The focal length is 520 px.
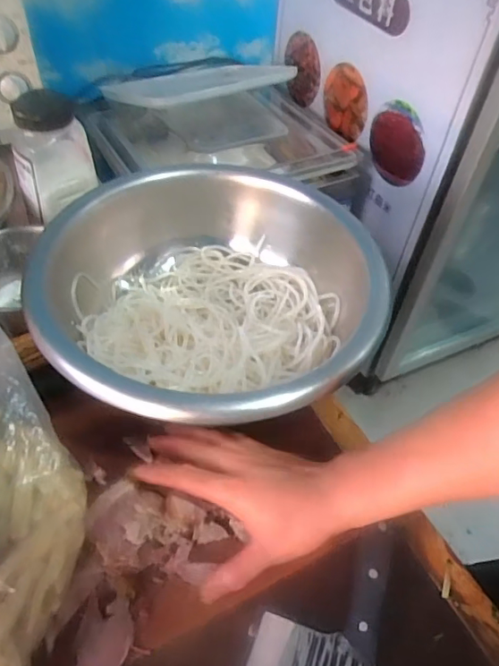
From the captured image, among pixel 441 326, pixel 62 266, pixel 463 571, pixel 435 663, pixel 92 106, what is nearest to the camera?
pixel 435 663

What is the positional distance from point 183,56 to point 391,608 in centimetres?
129.7

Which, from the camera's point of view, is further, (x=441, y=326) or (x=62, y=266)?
(x=441, y=326)

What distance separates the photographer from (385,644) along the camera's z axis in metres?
0.41

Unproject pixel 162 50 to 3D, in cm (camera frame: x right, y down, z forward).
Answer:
(-21.0, -68.0, 126.5)

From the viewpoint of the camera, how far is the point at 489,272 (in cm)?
196.4

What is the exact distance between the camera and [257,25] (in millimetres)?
1354

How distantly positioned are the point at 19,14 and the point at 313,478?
734 millimetres

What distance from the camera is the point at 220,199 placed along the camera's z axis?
630mm

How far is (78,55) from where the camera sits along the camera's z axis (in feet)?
3.85

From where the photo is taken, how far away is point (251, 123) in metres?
1.24

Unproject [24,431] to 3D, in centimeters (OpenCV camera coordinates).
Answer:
(-18.2, 7.9, 42.5)

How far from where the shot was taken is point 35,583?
1.279ft

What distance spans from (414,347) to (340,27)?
0.84 metres

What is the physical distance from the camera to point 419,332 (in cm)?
153.0

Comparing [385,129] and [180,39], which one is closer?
[385,129]

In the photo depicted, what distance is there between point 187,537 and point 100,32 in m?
1.12

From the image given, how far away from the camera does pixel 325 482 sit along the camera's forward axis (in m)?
0.42

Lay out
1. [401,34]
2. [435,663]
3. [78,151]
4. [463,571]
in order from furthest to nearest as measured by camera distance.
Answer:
[401,34]
[78,151]
[463,571]
[435,663]

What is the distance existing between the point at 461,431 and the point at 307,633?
0.655 ft

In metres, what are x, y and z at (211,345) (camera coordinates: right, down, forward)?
(-0.039, 0.013, 0.531)

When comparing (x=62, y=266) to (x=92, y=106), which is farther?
(x=92, y=106)

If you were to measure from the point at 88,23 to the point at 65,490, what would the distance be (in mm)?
1069
